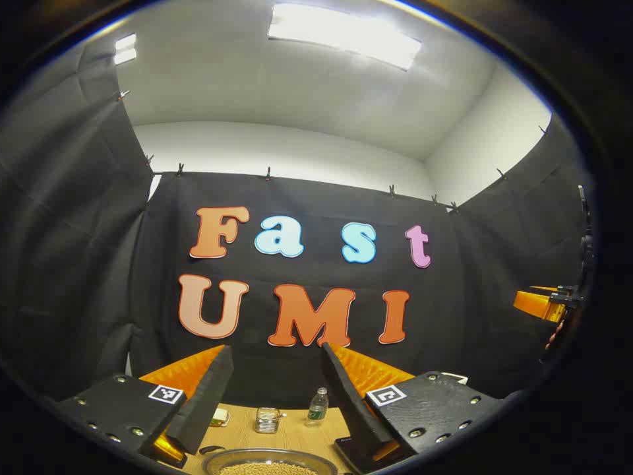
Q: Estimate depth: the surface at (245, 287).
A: Around 77.7 centimeters.
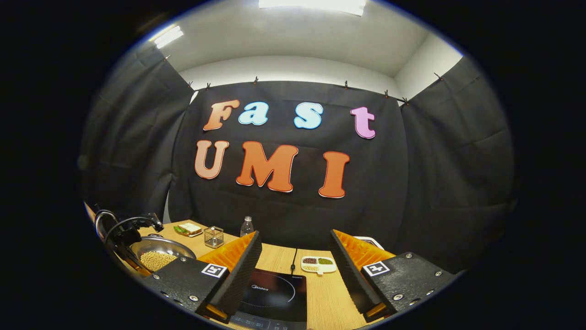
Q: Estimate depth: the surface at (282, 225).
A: Around 75.3 centimeters.
